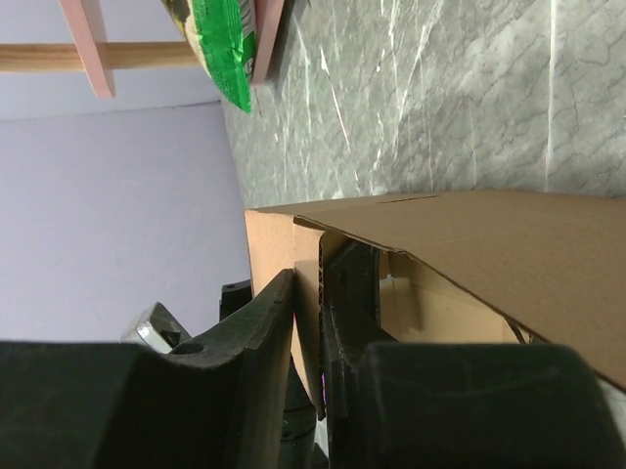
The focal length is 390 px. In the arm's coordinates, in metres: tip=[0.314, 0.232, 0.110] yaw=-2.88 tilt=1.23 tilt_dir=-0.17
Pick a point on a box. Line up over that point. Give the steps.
Box: pixel (481, 261)
Where the gripper would land: (504, 238)
Offset right in the image ≈ 0.060 m, after correcting for the viewing angle (in raw pixels, the point is left of the landing spot)
Offset up in the image ≈ 0.037 m, after correcting for the viewing angle (in raw pixels, the point is below the landing spot)
Image right, in the arm's axes = (cos(yaw), sin(yaw)) = (cos(-2.88), sin(-2.88)) = (-0.966, -0.259)
Image up, in the arm's axes = (-sin(yaw), cos(yaw)) = (0.259, -0.966)
Move = offset right * image right + offset up * image up = 0.060 * (-0.966, -0.259) + 0.037 * (0.259, -0.966) = (-0.048, -0.051) m
Target = tip + move = (0.314, 0.232) + (-0.048, -0.051) = (0.266, 0.181) m
Distance to move = sqrt((-0.048)^2 + (-0.051)^2) = 0.070 m
Already lined up (within 0.02 m)? 0.070 >= 0.02, so no
